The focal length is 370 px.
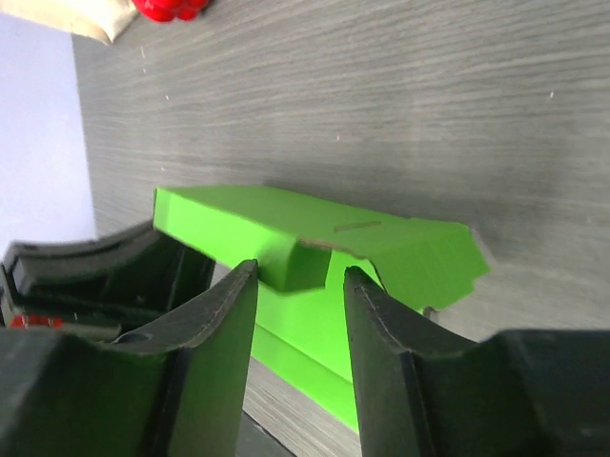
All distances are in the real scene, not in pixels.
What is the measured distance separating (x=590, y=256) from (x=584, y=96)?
5.9 centimetres

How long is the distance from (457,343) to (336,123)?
16.4cm

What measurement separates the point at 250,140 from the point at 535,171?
188 millimetres

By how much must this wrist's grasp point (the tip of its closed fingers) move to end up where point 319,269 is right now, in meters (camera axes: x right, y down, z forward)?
(0.008, 0.000, 0.007)

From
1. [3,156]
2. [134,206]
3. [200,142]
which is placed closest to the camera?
[200,142]

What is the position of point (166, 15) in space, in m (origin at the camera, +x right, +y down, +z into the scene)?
(-0.102, -0.155, 0.269)

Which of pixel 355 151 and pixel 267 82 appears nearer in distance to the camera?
pixel 355 151

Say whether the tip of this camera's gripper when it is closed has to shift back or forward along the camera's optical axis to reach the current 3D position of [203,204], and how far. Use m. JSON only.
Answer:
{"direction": "forward", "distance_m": 0.035}

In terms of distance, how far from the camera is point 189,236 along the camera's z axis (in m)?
0.19

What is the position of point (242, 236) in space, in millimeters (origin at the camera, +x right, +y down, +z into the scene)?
(-27, 4, 160)

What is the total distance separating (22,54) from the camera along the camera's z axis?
1.761 feet

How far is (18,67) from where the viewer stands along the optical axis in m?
0.54

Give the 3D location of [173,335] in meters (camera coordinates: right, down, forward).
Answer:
(-0.027, 0.022, 0.077)

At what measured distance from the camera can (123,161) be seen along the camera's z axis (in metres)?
0.46

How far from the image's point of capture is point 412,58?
17.6 centimetres

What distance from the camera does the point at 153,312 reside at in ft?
0.70

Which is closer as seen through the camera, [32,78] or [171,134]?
[171,134]

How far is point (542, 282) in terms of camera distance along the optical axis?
15.2 centimetres

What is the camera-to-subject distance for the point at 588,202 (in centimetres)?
13.7

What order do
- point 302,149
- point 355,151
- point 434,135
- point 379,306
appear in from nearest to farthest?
point 379,306, point 434,135, point 355,151, point 302,149

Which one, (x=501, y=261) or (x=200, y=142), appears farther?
(x=200, y=142)

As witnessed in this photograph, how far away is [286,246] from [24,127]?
60.8 centimetres

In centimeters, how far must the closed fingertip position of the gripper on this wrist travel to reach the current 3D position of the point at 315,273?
0.9

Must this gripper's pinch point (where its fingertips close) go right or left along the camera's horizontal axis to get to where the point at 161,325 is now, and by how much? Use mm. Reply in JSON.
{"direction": "left", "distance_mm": 30}

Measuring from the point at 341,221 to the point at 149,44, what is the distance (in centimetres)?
30.8

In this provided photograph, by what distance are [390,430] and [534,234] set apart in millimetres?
116

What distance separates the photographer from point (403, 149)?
0.614 ft
